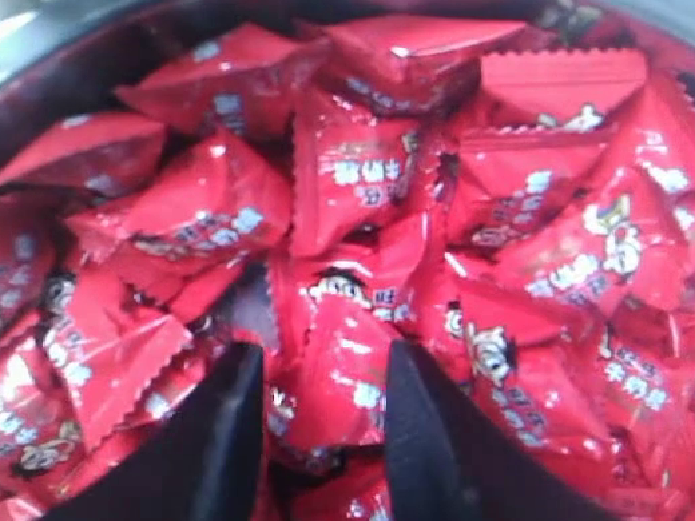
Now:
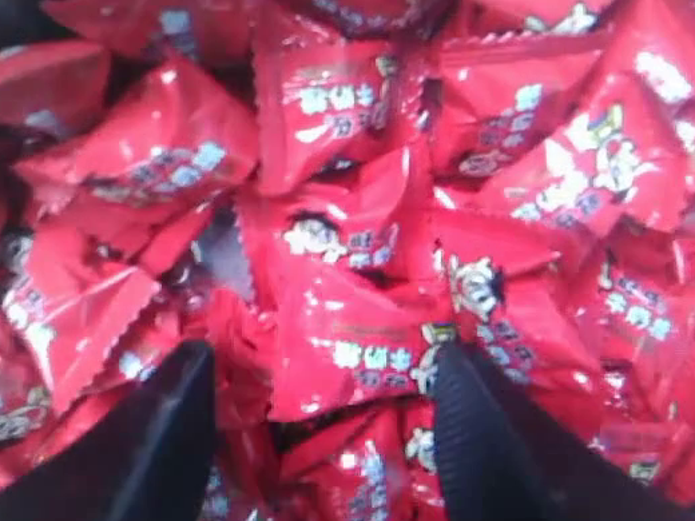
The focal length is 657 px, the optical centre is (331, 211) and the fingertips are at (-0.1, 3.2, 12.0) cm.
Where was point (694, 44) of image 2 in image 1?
[691, 143]
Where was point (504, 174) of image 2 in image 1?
[516, 249]
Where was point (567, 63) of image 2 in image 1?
[575, 154]
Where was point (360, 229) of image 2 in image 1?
[383, 286]
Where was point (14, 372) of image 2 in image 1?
[50, 406]
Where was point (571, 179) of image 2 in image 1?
[582, 261]
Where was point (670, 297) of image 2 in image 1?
[665, 369]
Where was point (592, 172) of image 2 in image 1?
[602, 256]
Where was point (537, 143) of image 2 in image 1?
[547, 224]
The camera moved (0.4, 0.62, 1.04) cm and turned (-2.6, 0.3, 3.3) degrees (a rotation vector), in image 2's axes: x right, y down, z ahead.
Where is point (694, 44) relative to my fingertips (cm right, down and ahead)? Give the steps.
In image 1: (691, 143)
Lens distortion: small
Without the rotation = (691, 143) rotated by (2.6, -0.3, -3.3) degrees = (683, 92)
Disparity in y = 92 - 44 = 48 px
Pixels from centre = 92 - 211 = -119 px
Depth = (focal length · move down - pixels from centre · move ahead) / disparity = (657 · 0.62 - (-119) · 1.04) / 48 = (407.34 - (-123.76)) / 48 = 531.1 / 48 = 11.1 cm
Right of the camera = (x - centre x) · depth / focal length = (694 - 331) · 11.1 / 657 = 6.1 cm
Down from the camera = (y - centre y) · depth / focal length = (44 - 211) · 11.1 / 657 = -2.8 cm
From the fingertips = (right, down, depth) - fingertips = (6.1, -2.8, 11.1) - (-0.1, 3.2, 12.0) = (6.2, -6.0, -0.9) cm
Would closing now pinch that exact spot? no
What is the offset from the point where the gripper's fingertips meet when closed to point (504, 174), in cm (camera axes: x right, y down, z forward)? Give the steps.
In image 1: (516, 249)
Lens distortion: small
Without the rotation = (516, 249) rotated by (2.6, -0.3, -3.3) degrees = (513, 209)
Disparity in y = 209 - 174 = 35 px
Pixels from centre = 209 - 211 = -2 px
Depth = (focal length · move down - pixels from centre · move ahead) / disparity = (657 · 0.62 - (-2) · 1.04) / 35 = (407.34 - (-2.08)) / 35 = 409.42 / 35 = 11.7 cm
Right of the camera = (x - centre x) · depth / focal length = (504 - 331) · 11.7 / 657 = 3.1 cm
Down from the camera = (y - centre y) · depth / focal length = (174 - 211) · 11.7 / 657 = -0.7 cm
From the fingertips = (right, down, depth) - fingertips = (3.1, -0.7, 11.7) - (-0.1, 3.2, 12.0) = (3.2, -3.9, -0.3) cm
Would closing now pinch that exact spot? no
